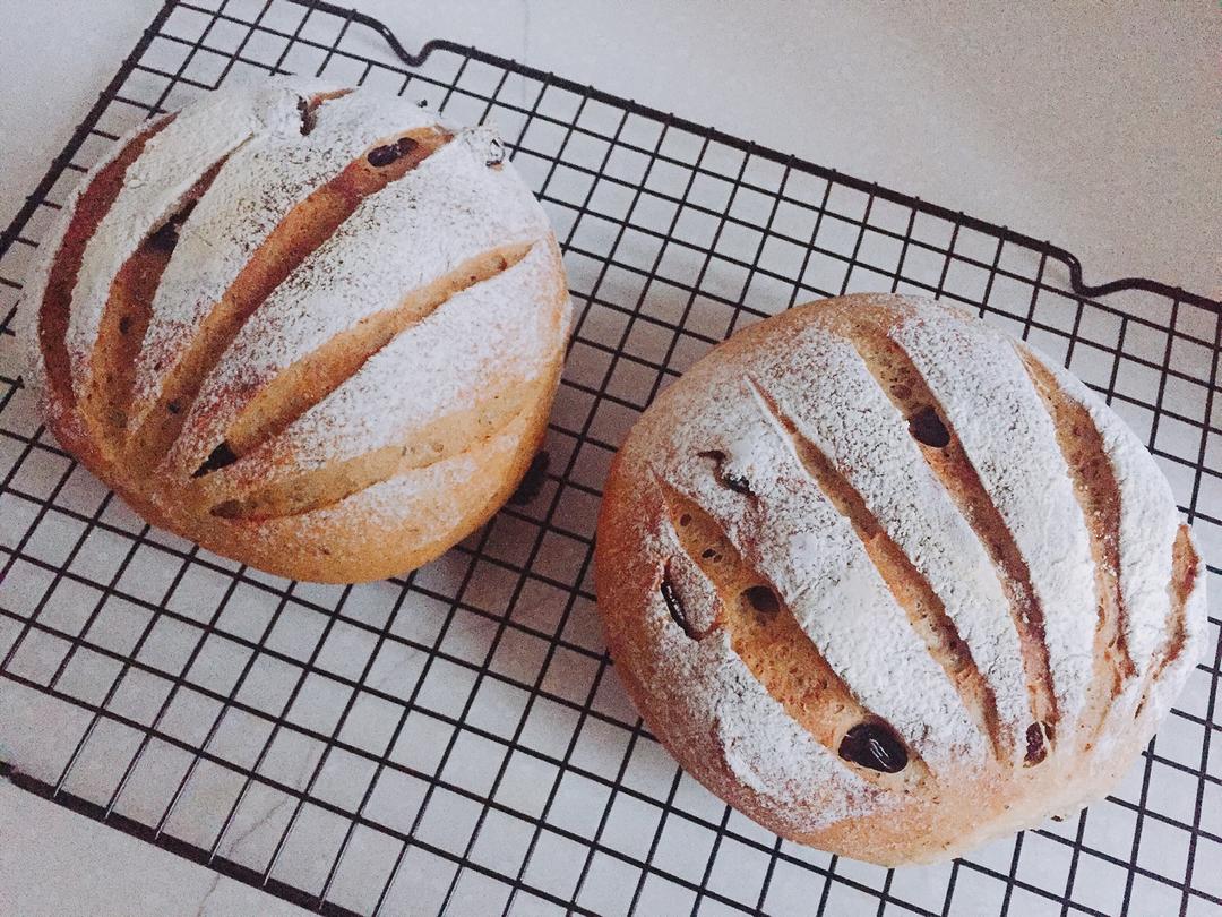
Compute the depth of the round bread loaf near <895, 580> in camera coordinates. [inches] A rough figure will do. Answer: About 15in.
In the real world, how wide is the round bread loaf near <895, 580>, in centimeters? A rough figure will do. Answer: 16cm or so.
